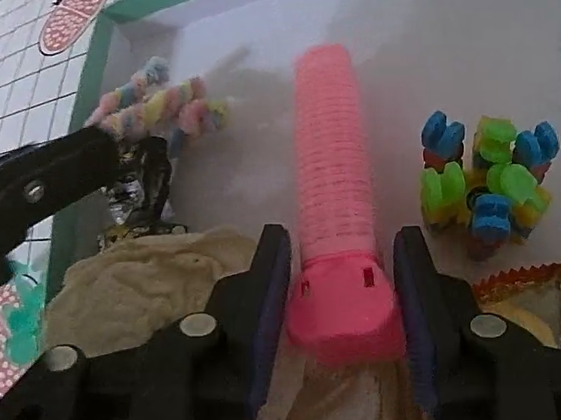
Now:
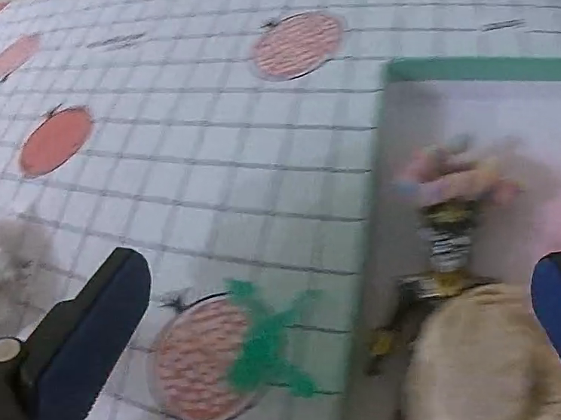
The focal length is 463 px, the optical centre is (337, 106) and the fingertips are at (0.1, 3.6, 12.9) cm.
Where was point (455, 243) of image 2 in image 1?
[122, 192]
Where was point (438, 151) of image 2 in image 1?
[125, 91]
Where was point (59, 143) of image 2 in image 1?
out of view
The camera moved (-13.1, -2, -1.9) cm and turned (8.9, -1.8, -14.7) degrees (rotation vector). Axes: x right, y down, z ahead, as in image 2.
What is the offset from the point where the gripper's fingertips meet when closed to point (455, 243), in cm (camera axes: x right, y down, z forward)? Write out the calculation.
Match in image 1: (122, 192)
Lens distortion: large, but it mostly cancels out here
Without the rotation = (122, 192) rotated by (-8.9, 1.8, 14.7) degrees = (109, 209)
Shift in x = 109 - 455 = -346 px
Pixels from centre = 109 - 337 = -228 px
Depth = (focal length * move right - pixels from centre * move ahead) / shift = (463 * (-13.1) - (-228) * (-1.9)) / (-346) = (-6065.3 - 433.2) / (-346) = -6498.5 / (-346) = 18.8 cm
Right of the camera ~ 5.1 cm
Down from the camera ~ 5.9 cm
Offset = (right, down, depth) - fingertips = (5.1, 5.9, 18.8) - (0.1, 3.6, 12.9) = (5.0, 2.3, 5.9) cm
If I closed now, would that point be between the fingertips? no
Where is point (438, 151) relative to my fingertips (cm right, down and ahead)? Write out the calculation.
Match in image 1: (125, 91)
Lens distortion: large, but it mostly cancels out here
Without the rotation = (125, 91) rotated by (-8.9, 1.8, 14.7) degrees = (144, 111)
Shift in x = 144 - 438 = -294 px
Pixels from centre = 144 - 337 = -193 px
Depth = (focal length * move right - pixels from centre * move ahead) / shift = (463 * (-13.1) - (-193) * (-1.9)) / (-294) = (-6065.3 - 366.7) / (-294) = -6432 / (-294) = 21.9 cm
Right of the camera = (x - centre x) * depth / focal length = (438 - 337) * 21.9 / 463 = 4.8 cm
Down from the camera = (y - centre y) * depth / focal length = (151 - 106) * 21.9 / 463 = 2.1 cm
Offset = (right, down, depth) - fingertips = (4.8, 2.1, 21.9) - (0.1, 3.6, 12.9) = (4.7, -1.5, 9.0) cm
If I closed now, would that point be between the fingertips? no
